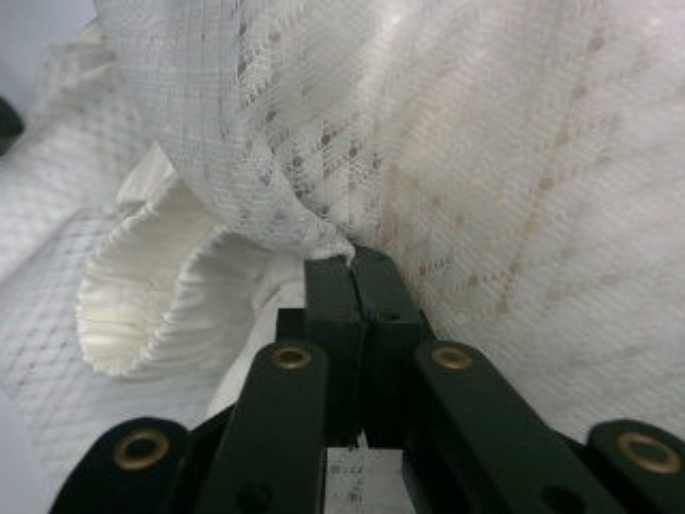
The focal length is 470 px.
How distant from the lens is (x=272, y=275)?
0.16m

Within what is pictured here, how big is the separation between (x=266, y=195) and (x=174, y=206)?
0.07 m

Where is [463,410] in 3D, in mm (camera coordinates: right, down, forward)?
(16, 20, 62)

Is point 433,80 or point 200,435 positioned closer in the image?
point 200,435

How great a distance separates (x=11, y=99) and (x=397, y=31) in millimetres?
183

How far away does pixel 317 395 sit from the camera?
63 mm

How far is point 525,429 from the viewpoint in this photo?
0.06 metres

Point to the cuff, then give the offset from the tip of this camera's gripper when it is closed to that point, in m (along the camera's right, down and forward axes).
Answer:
[142, 311], offset (-0.076, 0.014, 0.058)

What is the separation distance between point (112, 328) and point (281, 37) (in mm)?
126

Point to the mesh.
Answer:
(546, 161)

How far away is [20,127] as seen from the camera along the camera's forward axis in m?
0.18

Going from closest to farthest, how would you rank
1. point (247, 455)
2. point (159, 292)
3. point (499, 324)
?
point (247, 455) < point (499, 324) < point (159, 292)

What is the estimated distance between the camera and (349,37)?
9.8cm

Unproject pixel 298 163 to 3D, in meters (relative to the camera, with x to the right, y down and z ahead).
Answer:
(-0.011, -0.023, 0.113)

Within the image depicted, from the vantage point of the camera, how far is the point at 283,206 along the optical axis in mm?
105

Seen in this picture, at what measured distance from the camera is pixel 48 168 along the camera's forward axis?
7.26 inches

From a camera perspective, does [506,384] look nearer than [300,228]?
Yes

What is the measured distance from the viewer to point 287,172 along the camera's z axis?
0.11 m

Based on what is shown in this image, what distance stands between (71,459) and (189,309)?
7.1 cm
